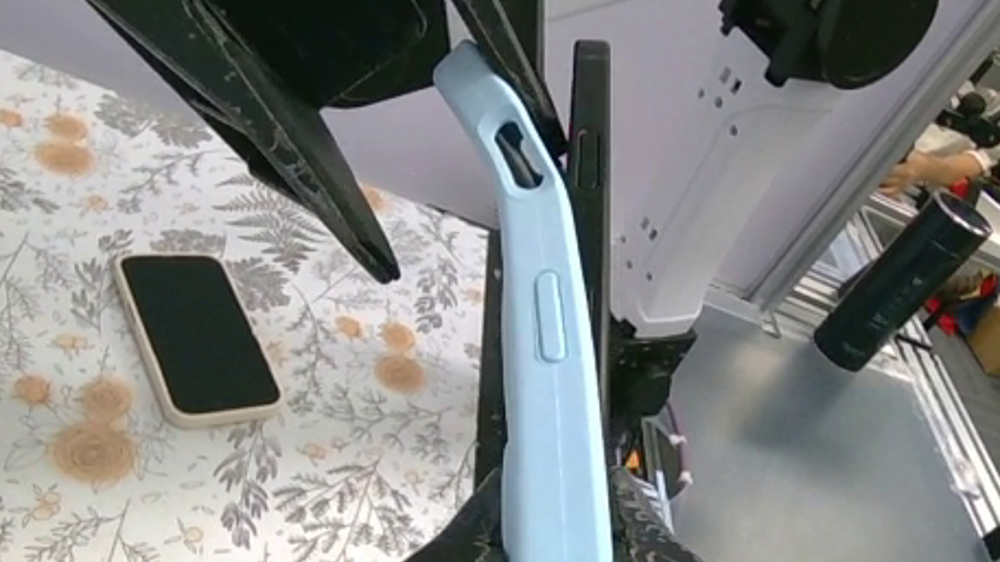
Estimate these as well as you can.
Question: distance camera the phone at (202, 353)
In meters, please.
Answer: Approx. 0.562 meters.

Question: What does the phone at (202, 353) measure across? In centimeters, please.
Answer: Approx. 7.7 centimeters.

